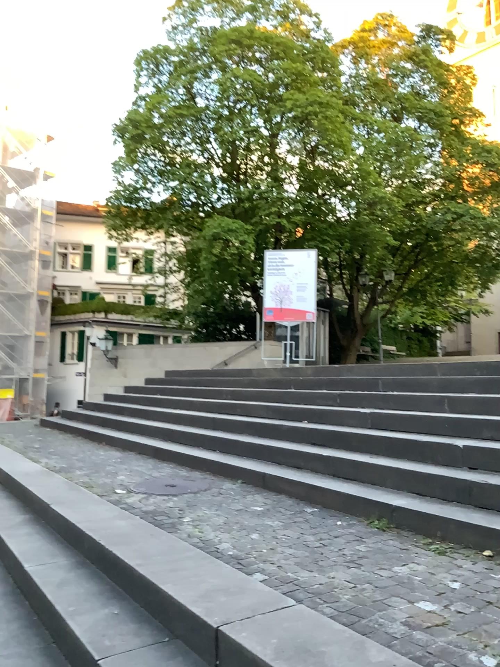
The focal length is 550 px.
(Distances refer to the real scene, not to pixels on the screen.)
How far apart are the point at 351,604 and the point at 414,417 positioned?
255 cm

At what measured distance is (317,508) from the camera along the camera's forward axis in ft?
11.8

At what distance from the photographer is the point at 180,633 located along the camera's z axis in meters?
2.01

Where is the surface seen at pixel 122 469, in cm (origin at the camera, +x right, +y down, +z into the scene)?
(-111, 125, 487)

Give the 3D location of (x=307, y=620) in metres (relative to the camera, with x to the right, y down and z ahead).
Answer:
(0.20, 1.00, 1.89)

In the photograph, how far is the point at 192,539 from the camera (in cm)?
291

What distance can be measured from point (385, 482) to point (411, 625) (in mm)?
1730

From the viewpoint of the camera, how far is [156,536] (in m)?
2.86

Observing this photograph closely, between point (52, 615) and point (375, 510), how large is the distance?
6.09 feet

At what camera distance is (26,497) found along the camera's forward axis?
429 centimetres

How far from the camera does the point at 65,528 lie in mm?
3521

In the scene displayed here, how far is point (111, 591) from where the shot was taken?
99.6 inches

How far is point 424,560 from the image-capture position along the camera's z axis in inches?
101

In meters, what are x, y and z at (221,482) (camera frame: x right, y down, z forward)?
(-0.22, 1.25, 4.46)

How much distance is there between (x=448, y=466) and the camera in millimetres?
3535
